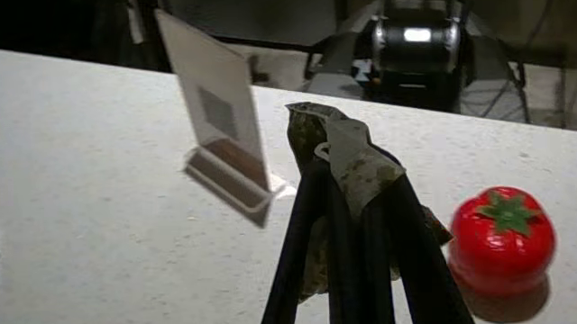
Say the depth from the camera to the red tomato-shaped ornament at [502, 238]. 40.1 centimeters.
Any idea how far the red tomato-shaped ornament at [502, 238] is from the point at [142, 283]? 28.7 centimeters.
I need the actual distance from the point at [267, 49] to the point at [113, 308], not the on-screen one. 165.3 centimeters.
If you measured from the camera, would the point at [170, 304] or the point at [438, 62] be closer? The point at [170, 304].
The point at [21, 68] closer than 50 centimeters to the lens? No.
